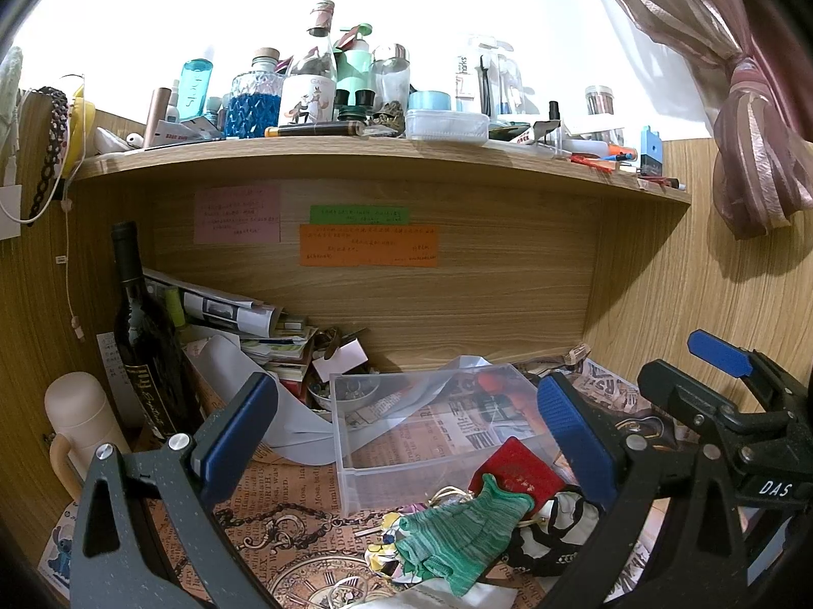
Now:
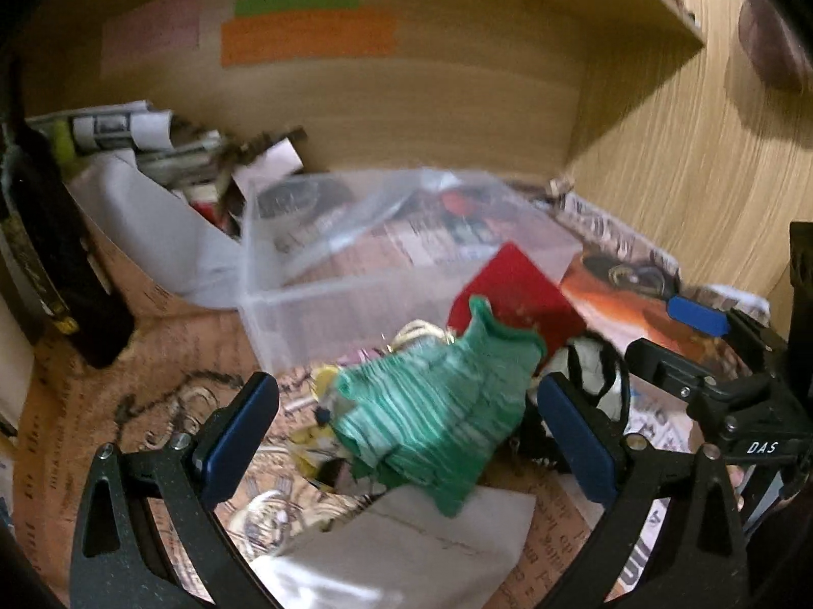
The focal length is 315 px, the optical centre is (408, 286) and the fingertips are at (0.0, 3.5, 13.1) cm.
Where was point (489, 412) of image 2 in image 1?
[486, 540]
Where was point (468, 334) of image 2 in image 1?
[479, 496]
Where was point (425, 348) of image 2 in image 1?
[451, 505]
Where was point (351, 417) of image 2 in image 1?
[406, 539]
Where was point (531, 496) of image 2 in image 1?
[515, 589]
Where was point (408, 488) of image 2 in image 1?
[434, 579]
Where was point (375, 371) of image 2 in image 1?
[421, 516]
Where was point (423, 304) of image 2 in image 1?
[457, 471]
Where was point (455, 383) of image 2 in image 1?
[467, 524]
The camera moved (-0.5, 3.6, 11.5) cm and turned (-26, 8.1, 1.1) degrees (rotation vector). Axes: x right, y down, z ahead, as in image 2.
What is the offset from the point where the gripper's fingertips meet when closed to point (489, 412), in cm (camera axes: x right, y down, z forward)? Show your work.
Match in image 1: (486, 540)
Lens distortion: too large to triangulate
Depth ≈ 12.9 cm
Right of the camera ≈ 3.6 cm
Down from the camera ≈ 5.6 cm
From the fingertips = (right, down, depth) - fingertips = (3.6, 5.6, 12.9) - (0.0, 3.5, 13.1) = (3.6, 2.1, -0.2) cm
Between the fingers? no
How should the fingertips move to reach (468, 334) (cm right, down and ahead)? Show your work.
Match in image 1: (479, 496)
Lens distortion: too large to triangulate
Depth ≈ 16.1 cm
Right of the camera = (x - centre x) × depth / focal length = (468 - 408) × 16.1 / 315 = 3.1 cm
Down from the camera = (y - centre y) × depth / focal length = (334 - 286) × 16.1 / 315 = 2.5 cm
From the fingertips = (right, down, depth) - fingertips = (3.1, 2.5, 16.1) - (0.0, 3.5, 13.1) = (3.1, -1.0, 3.0) cm
Between the fingers? no
